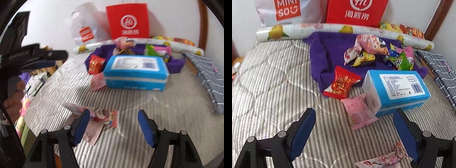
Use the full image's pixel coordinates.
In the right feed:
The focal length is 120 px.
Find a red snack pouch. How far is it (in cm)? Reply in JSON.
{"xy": [341, 84], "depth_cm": 23.2}
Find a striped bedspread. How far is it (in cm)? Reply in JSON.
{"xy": [274, 83], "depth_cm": 23.9}
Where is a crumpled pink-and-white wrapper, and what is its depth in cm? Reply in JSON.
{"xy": [382, 166], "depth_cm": 14.4}
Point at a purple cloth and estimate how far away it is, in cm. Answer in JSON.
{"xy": [323, 52], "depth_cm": 29.9}
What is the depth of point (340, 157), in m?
0.173
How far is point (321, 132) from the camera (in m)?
0.198
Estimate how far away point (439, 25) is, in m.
0.608
